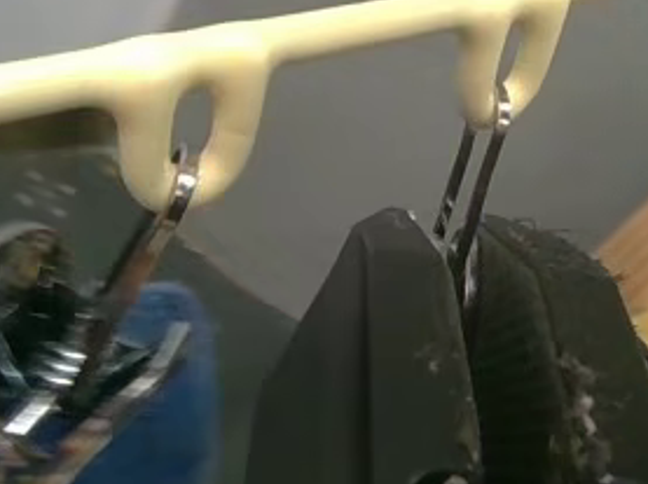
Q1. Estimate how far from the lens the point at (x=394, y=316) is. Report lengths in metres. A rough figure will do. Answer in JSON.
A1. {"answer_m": 0.07}

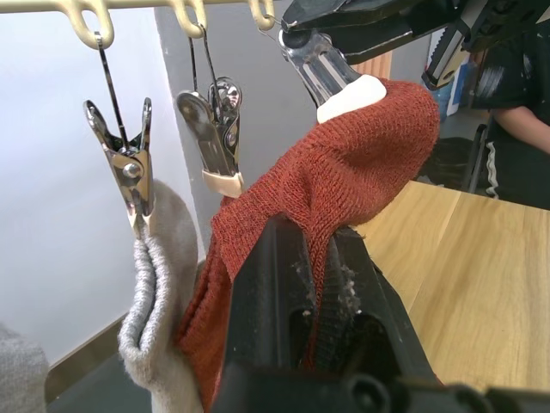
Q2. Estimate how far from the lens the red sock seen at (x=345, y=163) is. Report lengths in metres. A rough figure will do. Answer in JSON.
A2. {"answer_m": 0.09}

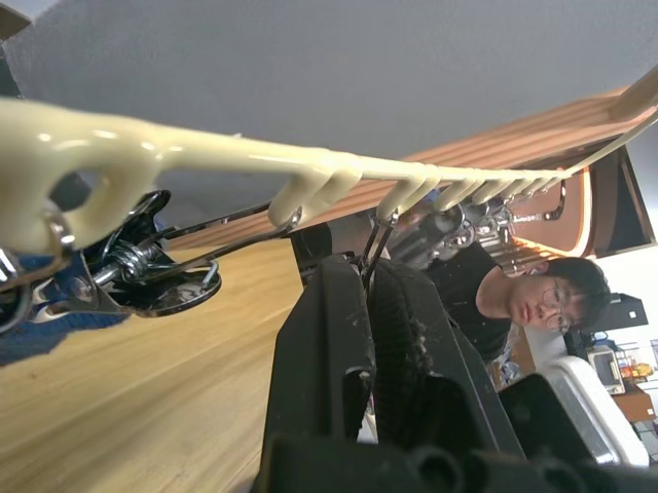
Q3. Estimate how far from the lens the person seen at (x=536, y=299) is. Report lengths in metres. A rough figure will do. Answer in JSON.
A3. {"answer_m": 1.00}

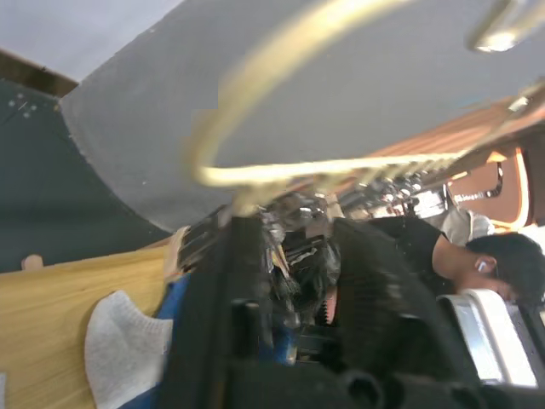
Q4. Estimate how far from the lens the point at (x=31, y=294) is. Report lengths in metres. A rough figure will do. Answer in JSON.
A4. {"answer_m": 0.26}

